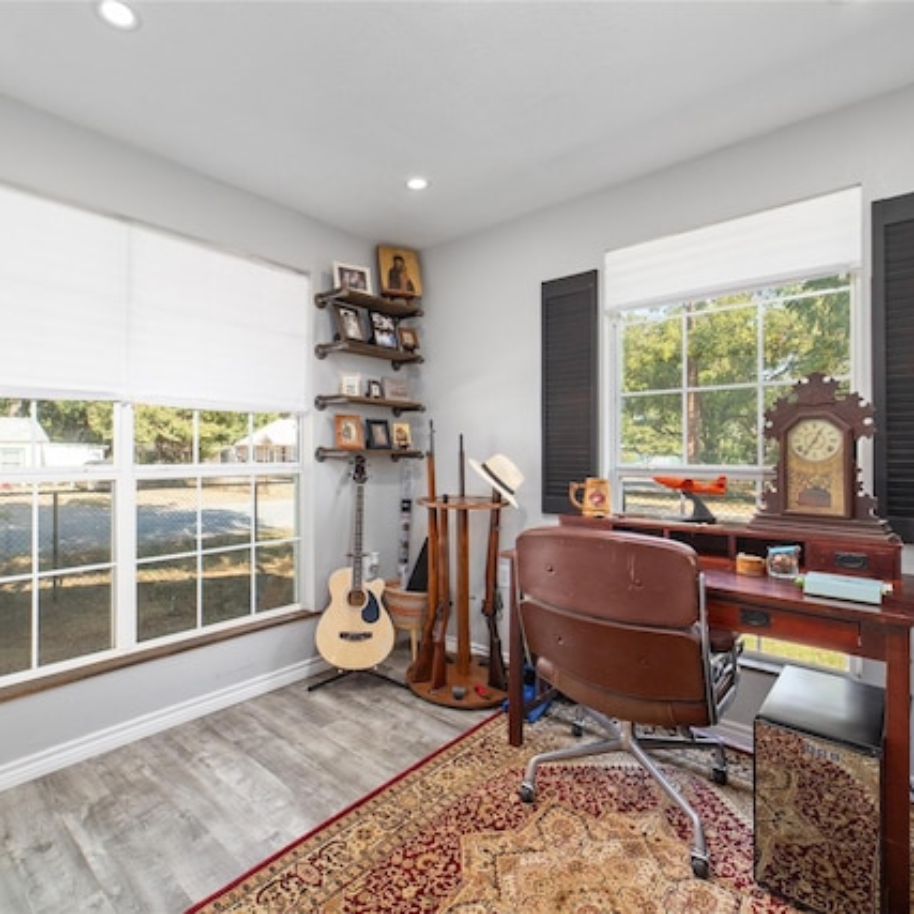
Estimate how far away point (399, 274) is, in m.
3.40
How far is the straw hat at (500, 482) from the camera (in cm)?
277.5
